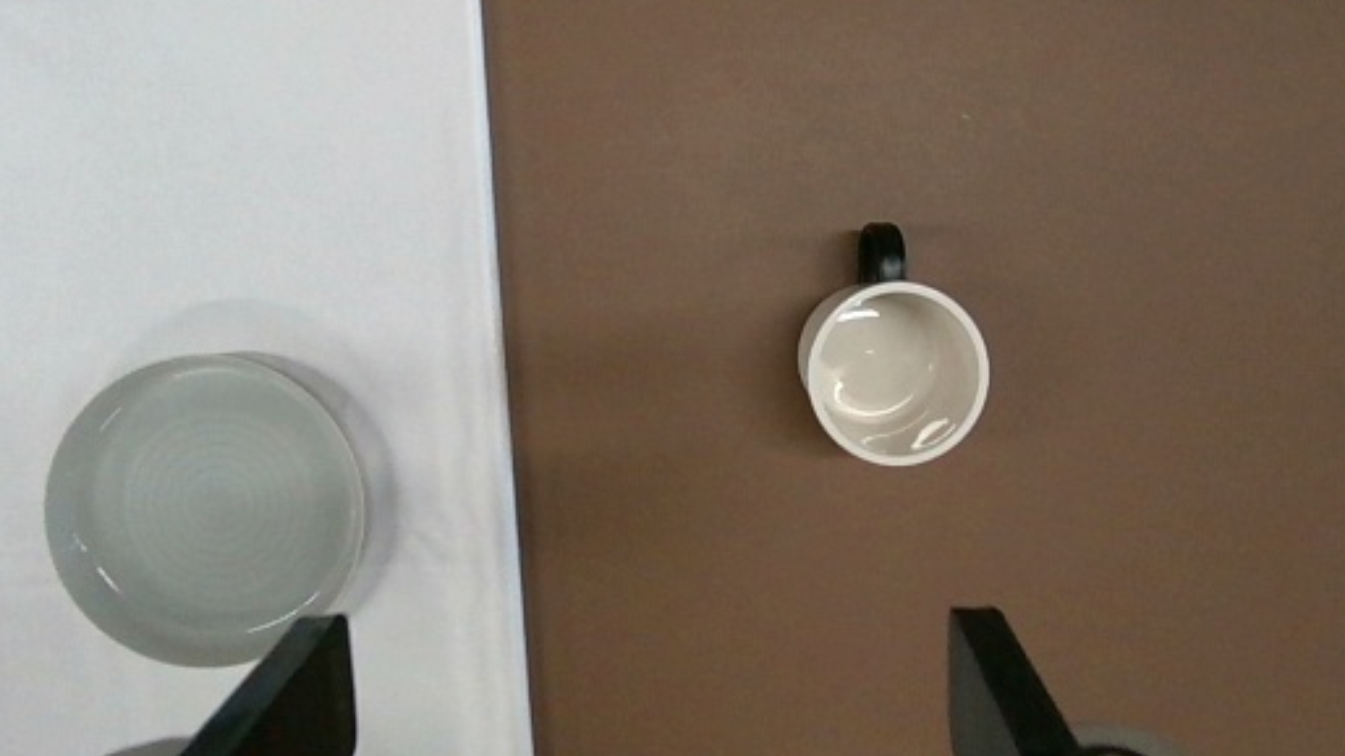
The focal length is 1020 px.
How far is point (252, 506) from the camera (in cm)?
59.6
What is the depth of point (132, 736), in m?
0.60
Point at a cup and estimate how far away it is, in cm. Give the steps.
Location: (896, 362)
Opposite edges: (817, 412), (953, 301)
Span in pixels = sqrt((953 - 817)**2 + (412 - 301)**2) = 176 px
Real span ~ 10.1 cm
Depth = focal length * real span / span in pixels = 1020 * 10.1 / 176 = 58.5 cm
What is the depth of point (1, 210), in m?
0.59
